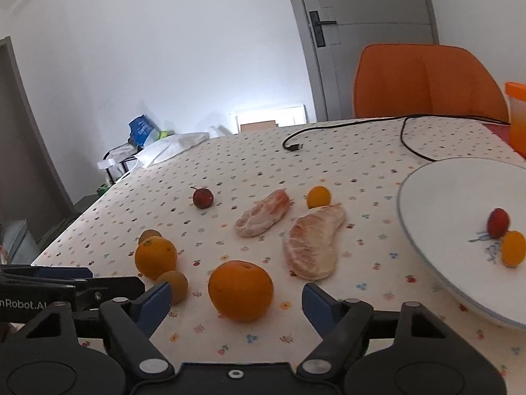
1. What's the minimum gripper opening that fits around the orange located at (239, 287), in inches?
Roughly 1.6 inches.
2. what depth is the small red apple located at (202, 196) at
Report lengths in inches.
Roughly 12.8 inches.
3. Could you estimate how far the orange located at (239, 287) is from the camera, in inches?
Roughly 6.5 inches.
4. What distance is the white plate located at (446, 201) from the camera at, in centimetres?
Roughly 19.6 centimetres.
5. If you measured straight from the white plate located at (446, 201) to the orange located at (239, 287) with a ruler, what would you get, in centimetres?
Roughly 19.6 centimetres.
